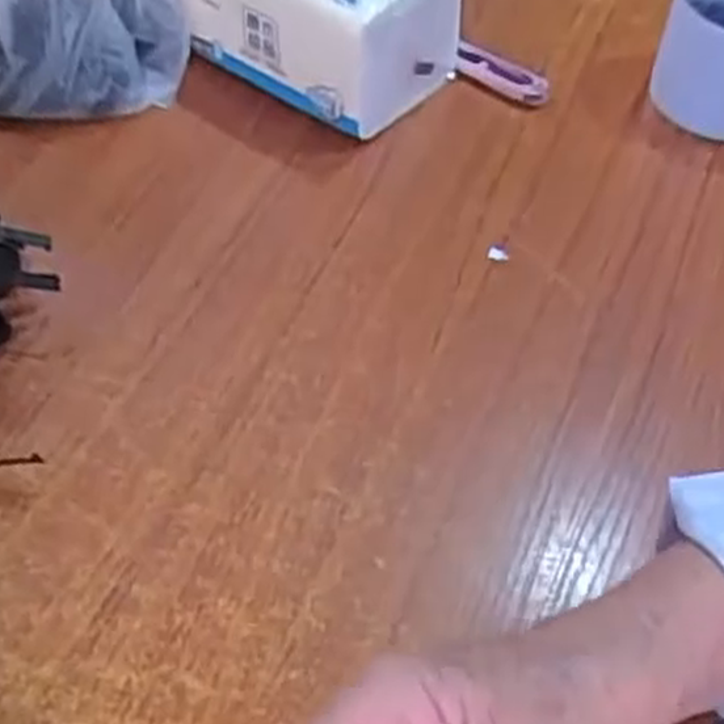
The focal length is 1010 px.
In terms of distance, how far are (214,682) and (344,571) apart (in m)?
0.067

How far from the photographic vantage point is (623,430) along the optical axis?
0.441 meters

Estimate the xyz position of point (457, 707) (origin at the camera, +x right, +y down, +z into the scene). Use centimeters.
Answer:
(2.4, 8.9, 24.8)

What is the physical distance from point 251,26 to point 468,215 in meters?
0.152

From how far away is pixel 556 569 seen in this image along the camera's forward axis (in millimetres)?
398

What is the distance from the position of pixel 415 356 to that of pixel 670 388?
0.383ft

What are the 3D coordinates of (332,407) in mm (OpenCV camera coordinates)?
(-13, 22, 448)

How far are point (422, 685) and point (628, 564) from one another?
17.3 cm

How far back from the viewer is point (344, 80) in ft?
1.742

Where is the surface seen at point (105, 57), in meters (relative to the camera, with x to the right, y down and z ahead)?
(-0.131, -0.153, 0.548)

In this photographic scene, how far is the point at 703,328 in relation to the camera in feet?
1.562

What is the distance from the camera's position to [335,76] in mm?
533

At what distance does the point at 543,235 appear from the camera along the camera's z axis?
0.519m

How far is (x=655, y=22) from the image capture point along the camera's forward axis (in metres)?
0.643

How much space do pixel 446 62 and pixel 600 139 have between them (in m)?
0.095

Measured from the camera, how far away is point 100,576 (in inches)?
15.29

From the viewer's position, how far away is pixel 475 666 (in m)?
0.257

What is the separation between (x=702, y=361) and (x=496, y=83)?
0.714 feet
